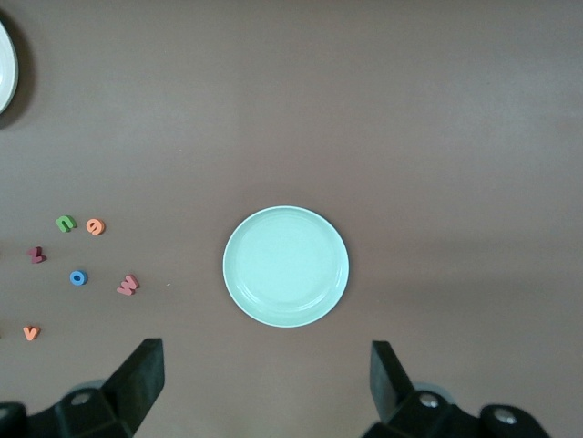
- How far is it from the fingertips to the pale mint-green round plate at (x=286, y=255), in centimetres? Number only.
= 40.7
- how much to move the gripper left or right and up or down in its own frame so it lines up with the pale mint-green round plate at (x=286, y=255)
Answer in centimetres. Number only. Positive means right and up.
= (0.3, -4.5)
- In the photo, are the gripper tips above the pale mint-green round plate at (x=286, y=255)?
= no
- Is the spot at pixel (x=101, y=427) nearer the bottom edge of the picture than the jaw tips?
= yes
